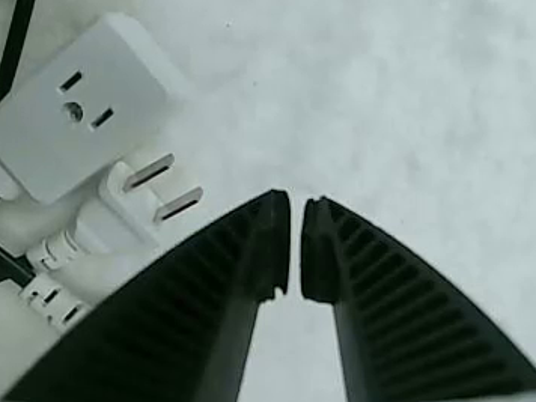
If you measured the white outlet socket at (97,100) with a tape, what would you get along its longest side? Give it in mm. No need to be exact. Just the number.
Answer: 53
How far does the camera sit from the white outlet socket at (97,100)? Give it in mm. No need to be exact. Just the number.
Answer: 173
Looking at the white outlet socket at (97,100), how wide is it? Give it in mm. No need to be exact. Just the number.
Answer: 29
